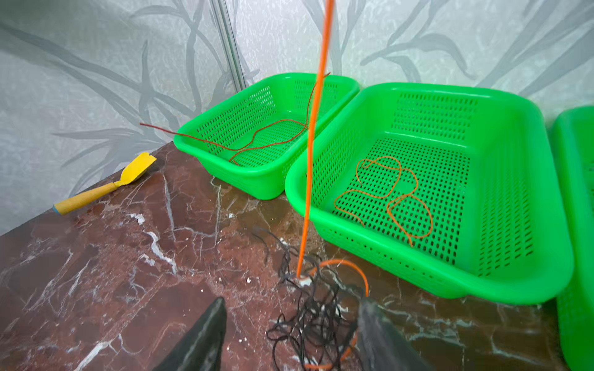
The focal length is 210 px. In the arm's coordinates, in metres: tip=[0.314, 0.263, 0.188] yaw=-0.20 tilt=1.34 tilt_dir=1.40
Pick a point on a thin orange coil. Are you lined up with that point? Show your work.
Thin orange coil: pixel (380, 196)
Where the gripper would land if lowered straight down: below the image
Gap right in the image ~ 0.136 m
Gap up in the image ~ 0.215 m
Image right, in the arm's axes = (cos(yaw), sin(yaw)) = (cos(-0.20), sin(-0.20)) = (0.980, -0.199)
Image up, in the arm's axes = (-sin(yaw), cos(yaw)) = (0.199, 0.980)
Move = gap right * image right + gap up * image up = 0.136 * (0.980, -0.199) + 0.215 * (0.199, 0.980) = (0.176, 0.184) m
Target = tip + move = (0.314, 0.263) + (0.176, 0.184) = (0.490, 0.447) m
Distance to move = sqrt(0.176**2 + 0.184**2) = 0.255 m
Lined up (within 0.02 m)? 0.255 >= 0.02, so no
